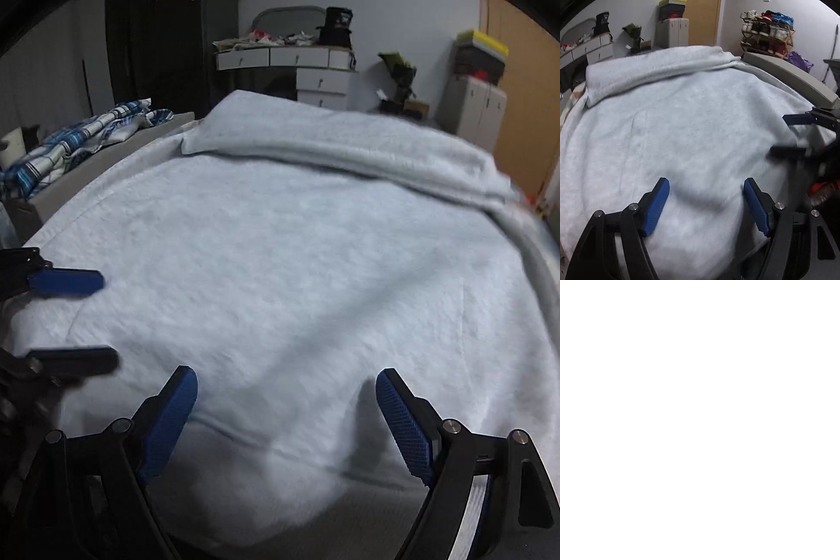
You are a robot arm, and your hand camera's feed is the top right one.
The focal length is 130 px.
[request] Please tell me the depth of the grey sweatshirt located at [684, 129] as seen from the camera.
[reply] roughly 6.8 inches
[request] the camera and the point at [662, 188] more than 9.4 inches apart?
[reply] no
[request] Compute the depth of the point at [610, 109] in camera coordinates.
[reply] roughly 8.2 inches
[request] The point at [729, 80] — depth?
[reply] roughly 11.2 inches
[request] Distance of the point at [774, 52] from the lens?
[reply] roughly 41.4 inches
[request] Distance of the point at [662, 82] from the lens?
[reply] roughly 10.8 inches
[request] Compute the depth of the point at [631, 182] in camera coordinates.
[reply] roughly 4.7 inches
